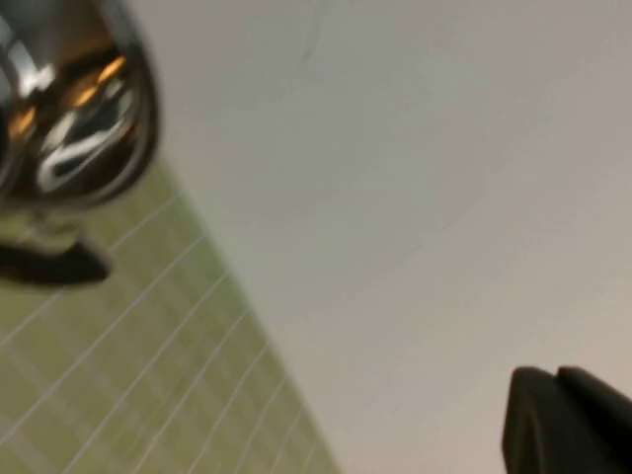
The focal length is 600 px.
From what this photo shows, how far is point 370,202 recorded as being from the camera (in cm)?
53.0

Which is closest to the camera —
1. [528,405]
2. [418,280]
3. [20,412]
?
[528,405]

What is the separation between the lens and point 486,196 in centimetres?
49.3

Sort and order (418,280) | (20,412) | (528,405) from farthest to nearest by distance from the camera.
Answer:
(418,280)
(20,412)
(528,405)

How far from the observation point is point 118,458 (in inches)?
17.80

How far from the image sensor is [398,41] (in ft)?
1.490

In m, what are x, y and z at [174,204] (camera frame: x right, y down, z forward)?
(-0.131, -0.042, 0.561)

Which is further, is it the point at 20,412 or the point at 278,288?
the point at 278,288

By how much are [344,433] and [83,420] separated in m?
0.349

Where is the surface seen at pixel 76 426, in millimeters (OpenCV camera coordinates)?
(-167, 124, 424)

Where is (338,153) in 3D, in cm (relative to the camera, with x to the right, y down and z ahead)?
(2.1, -8.3, 51.6)

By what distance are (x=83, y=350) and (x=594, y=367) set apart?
43.4 cm

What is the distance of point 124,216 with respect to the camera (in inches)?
19.82

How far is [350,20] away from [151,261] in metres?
0.257

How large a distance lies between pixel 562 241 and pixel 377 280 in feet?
0.546

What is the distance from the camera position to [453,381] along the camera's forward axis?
605 mm

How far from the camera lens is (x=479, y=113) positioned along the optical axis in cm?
46.0

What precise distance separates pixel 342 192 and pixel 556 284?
20.0 cm

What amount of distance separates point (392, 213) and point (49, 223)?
0.276 metres

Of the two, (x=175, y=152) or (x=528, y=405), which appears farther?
(x=175, y=152)

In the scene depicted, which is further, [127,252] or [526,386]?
[127,252]

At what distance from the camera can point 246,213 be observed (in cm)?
57.9

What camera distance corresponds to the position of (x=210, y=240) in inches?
23.50
